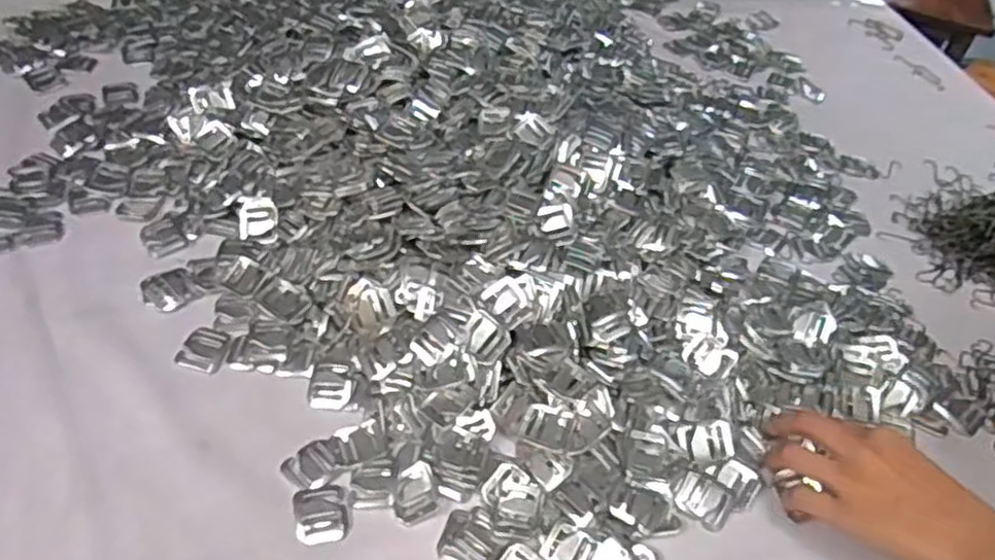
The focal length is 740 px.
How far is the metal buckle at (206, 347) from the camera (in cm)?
52.8
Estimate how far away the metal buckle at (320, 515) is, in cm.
45.6
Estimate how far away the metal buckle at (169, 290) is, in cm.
55.7
